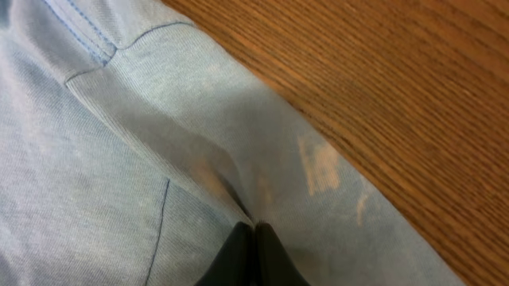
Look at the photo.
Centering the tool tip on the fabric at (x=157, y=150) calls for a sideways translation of 1.4 inches left.
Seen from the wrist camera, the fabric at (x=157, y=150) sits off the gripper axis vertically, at 1.0 inches up.
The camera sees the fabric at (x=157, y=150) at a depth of 4.0 inches.
